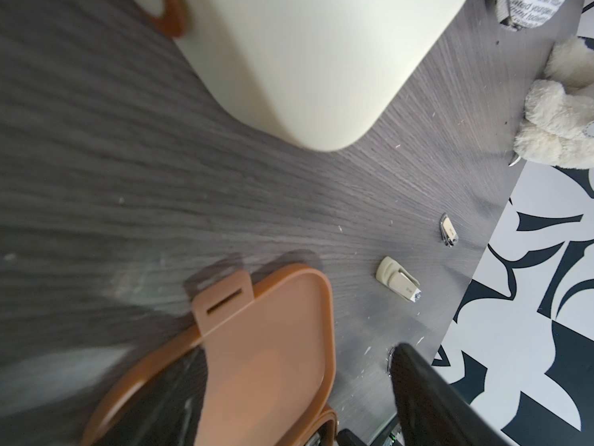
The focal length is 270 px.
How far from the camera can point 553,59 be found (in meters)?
0.359

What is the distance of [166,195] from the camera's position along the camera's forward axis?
0.233 feet

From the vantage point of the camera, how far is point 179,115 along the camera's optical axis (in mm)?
66

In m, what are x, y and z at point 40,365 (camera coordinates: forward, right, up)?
(0.066, -0.062, -0.032)

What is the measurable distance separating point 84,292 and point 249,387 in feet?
0.269

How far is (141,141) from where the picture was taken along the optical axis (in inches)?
2.44

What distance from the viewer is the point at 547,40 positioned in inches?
12.92

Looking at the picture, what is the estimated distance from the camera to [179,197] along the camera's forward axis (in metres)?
0.074

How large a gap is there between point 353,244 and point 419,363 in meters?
0.079

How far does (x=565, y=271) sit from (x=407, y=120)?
70.2cm

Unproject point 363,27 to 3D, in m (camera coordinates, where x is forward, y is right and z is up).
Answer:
(0.059, 0.015, 0.041)

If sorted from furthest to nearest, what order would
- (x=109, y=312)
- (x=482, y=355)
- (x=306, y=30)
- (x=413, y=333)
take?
(x=482, y=355), (x=413, y=333), (x=109, y=312), (x=306, y=30)

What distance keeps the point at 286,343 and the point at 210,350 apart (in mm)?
43

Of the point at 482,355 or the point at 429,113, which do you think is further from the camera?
the point at 482,355

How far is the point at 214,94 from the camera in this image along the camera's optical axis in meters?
0.068

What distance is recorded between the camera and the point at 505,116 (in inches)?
12.18

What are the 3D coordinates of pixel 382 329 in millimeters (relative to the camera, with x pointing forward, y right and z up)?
(264, 82, -95)

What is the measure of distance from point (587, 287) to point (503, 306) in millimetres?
153

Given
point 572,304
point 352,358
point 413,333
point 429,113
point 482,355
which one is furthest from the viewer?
point 482,355

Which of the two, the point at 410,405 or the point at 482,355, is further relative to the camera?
the point at 482,355

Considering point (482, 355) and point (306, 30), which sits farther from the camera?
point (482, 355)

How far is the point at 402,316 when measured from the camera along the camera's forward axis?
302mm

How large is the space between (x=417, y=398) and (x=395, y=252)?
14.1 centimetres
